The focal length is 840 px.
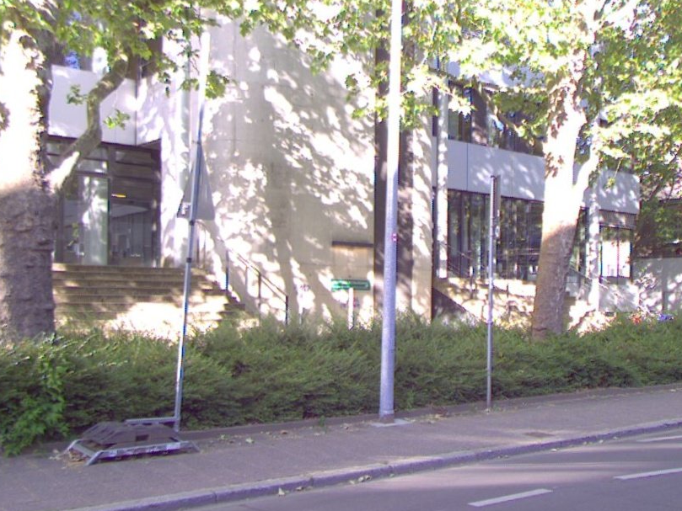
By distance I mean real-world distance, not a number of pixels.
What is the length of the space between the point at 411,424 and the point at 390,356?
0.87 meters

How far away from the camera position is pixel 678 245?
1596 inches

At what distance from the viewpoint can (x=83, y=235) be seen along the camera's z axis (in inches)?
899

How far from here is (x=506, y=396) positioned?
12199 mm

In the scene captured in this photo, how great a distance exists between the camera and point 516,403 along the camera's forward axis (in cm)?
1208

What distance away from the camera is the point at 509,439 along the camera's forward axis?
9381mm

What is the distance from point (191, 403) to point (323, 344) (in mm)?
2445

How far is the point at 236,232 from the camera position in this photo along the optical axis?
63.1ft

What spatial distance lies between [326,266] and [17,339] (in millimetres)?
12314

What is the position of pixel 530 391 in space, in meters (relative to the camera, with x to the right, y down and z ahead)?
(2.88, 1.99, 12.51)

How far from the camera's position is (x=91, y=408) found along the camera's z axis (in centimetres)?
846

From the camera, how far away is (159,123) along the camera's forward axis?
21461 millimetres

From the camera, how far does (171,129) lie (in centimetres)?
2086

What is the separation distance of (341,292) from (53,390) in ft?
41.1

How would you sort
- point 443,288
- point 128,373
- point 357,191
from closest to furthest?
point 128,373, point 357,191, point 443,288

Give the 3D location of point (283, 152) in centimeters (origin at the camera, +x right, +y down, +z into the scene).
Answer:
(-130, -228, 1956)

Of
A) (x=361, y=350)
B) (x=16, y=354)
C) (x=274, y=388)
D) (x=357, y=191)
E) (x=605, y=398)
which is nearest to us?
(x=16, y=354)

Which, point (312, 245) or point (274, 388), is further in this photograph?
point (312, 245)

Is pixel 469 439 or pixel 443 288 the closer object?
pixel 469 439

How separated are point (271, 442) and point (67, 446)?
2067mm

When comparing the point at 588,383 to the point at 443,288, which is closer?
the point at 588,383

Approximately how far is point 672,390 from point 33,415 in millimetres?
10703

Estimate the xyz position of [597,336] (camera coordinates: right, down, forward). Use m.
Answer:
(4.43, 1.35, 14.27)
